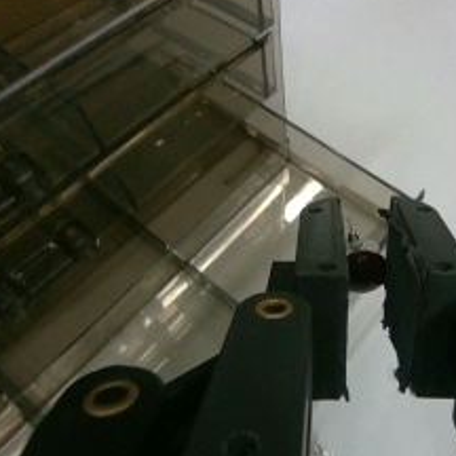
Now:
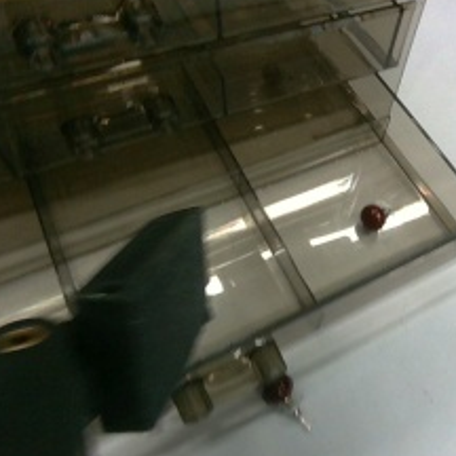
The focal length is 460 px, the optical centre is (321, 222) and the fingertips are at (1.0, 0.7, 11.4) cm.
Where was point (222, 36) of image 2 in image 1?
[105, 146]
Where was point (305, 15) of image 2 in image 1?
[187, 80]
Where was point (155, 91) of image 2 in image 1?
[62, 223]
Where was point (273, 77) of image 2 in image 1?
[169, 156]
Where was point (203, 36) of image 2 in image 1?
[88, 155]
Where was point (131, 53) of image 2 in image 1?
[25, 211]
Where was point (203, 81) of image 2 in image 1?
[106, 186]
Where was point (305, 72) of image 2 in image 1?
[200, 133]
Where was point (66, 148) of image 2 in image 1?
out of view
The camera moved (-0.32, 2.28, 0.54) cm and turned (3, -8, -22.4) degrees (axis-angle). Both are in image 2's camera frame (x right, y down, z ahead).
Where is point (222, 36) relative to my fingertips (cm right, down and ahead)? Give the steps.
In image 1: (105, 146)
Lens distortion: small
Without the rotation = (105, 146) rotated by (-3, 8, 22.4) degrees = (217, 113)
Shift in y = 113 - 36 = 77 px
Pixels from centre = 113 - 222 = -109 px
Depth = (focal length × move down - pixels from centre × move ahead) / shift = (460 × 2.28 - (-109) × 0.54) / 77 = (1048.8 - (-58.86)) / 77 = 1107.66 / 77 = 14.4 cm
Right of the camera = (x - centre x) × depth / focal length = (222 - 321) × 14.4 / 460 = -3.1 cm
Down from the camera = (y - centre y) × depth / focal length = (36 - 222) × 14.4 / 460 = -5.8 cm
From the fingertips = (right, down, depth) - fingertips = (-3.1, -5.8, 14.4) - (1.0, 0.7, 11.4) = (-4.1, -6.5, 3.0) cm
If I closed now, would that point be between the fingertips? no
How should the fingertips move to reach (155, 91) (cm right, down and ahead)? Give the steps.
In image 1: (62, 223)
Lens distortion: small
Without the rotation = (62, 223) rotated by (-3, 8, 22.4) degrees = (153, 165)
Shift in y = 165 - 91 = 74 px
Pixels from centre = 165 - 222 = -57 px
Depth = (focal length × move down - pixels from centre × move ahead) / shift = (460 × 2.28 - (-57) × 0.54) / 74 = (1048.8 - (-30.78)) / 74 = 1079.58 / 74 = 14.6 cm
Right of the camera = (x - centre x) × depth / focal length = (155 - 321) × 14.6 / 460 = -5.3 cm
Down from the camera = (y - centre y) × depth / focal length = (91 - 222) × 14.6 / 460 = -4.2 cm
From the fingertips = (right, down, depth) - fingertips = (-5.3, -4.2, 14.6) - (1.0, 0.7, 11.4) = (-6.3, -4.9, 3.2) cm
If I closed now, would that point be between the fingertips? no
